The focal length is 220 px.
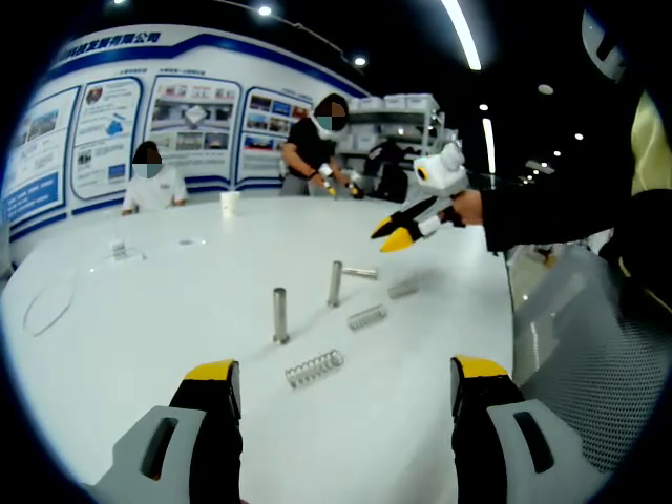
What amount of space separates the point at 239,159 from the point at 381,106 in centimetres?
160.3

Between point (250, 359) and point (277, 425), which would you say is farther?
point (250, 359)

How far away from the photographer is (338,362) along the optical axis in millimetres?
193

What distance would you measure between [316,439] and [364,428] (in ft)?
0.120

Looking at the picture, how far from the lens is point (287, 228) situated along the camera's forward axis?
2.003ft

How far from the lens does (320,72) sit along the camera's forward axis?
2224 mm

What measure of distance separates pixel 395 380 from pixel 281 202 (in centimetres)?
101.3

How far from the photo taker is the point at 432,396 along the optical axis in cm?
15.8

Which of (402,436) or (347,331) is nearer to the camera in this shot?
(402,436)

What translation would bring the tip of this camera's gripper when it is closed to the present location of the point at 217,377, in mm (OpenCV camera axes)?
(-58, -5, -38)

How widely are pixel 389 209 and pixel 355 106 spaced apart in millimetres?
1710

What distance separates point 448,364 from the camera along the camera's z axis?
7.70 inches

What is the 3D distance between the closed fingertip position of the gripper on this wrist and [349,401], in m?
0.068

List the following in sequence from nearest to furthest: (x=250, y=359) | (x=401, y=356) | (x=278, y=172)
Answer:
(x=250, y=359)
(x=401, y=356)
(x=278, y=172)

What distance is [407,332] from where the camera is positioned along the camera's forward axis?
9.69 inches

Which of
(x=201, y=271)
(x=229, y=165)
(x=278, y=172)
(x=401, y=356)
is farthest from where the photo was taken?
(x=278, y=172)

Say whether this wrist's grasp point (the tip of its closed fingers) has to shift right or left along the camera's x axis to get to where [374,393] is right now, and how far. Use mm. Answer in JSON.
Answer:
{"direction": "right", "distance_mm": 25}

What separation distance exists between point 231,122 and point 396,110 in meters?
1.669

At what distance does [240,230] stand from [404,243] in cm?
42.3

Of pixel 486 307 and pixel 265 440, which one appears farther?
pixel 486 307

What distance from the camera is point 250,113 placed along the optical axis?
1.861 metres

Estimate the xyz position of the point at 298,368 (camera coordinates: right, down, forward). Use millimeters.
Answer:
(-37, 96, 174)

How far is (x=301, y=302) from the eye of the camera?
11.04 inches

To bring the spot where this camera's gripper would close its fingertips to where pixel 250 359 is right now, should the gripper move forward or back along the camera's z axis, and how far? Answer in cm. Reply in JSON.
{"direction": "forward", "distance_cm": 6.3}

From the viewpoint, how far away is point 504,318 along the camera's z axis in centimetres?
28.2

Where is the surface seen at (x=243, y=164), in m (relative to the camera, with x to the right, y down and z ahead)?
(-1.052, -1.008, 2.081)

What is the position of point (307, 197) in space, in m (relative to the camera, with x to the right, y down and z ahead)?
(-0.206, -0.367, 1.315)
